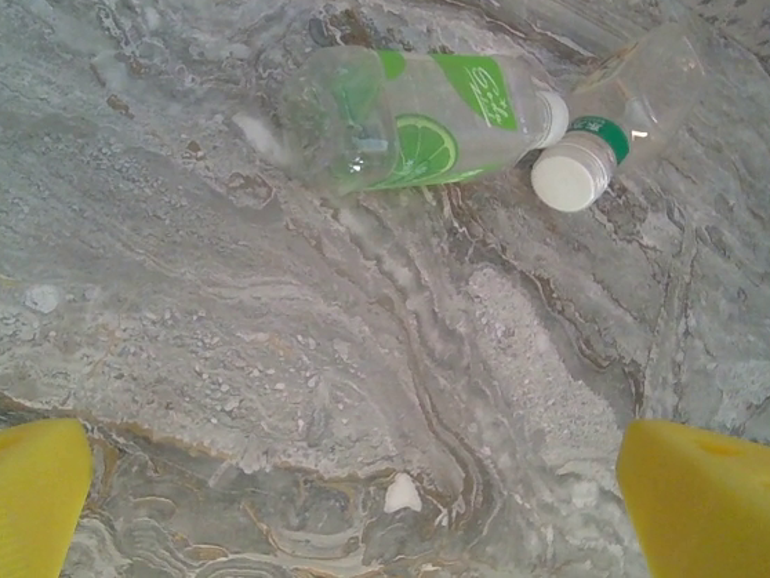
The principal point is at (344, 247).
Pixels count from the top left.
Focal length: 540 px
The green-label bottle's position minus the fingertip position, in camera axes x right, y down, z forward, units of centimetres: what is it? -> [2.7, -8.9, 13.0]
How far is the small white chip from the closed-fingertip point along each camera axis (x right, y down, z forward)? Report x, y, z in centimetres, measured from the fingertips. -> [2.7, 8.2, 16.3]
